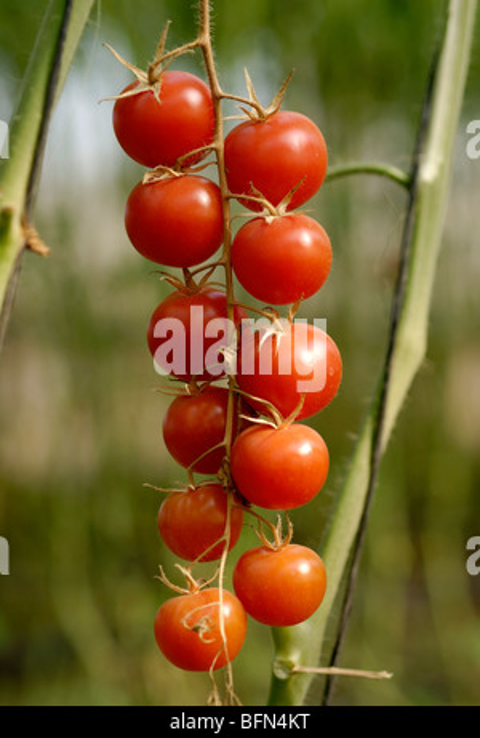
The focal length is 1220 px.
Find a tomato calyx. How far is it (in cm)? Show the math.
Position in the image: (152, 69)
Opposite edges: (106, 98), (189, 44)
Size in pixels = √((189 - 106)² + (98 - 44)²) = 99 px
True size ≈ 2.8 cm
Distance from the camera = focal length × true size / size in pixels = 1220 × 2.8 / 99 = 34.5 cm
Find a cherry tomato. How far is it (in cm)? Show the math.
Position in the image: (276, 159)
Opposite edges: (226, 165), (325, 152)
Size in pixels = √((325 - 226)² + (165 - 152)²) = 100 px
True size ≈ 2.8 cm
Distance from the camera = focal length × true size / size in pixels = 1220 × 2.8 / 100 = 34.2 cm
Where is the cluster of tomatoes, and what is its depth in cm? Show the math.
Position in the image: (263, 354)
Opposite edges: (200, 80), (234, 657)
Size in pixels = √((234 - 200)² + (657 - 80)²) = 578 px
True size ≈ 16.5 cm
Distance from the camera = focal length × true size / size in pixels = 1220 × 16.5 / 578 = 34.8 cm
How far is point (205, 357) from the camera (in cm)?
35.9
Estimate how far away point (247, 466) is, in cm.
34.1
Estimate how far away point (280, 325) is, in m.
0.34
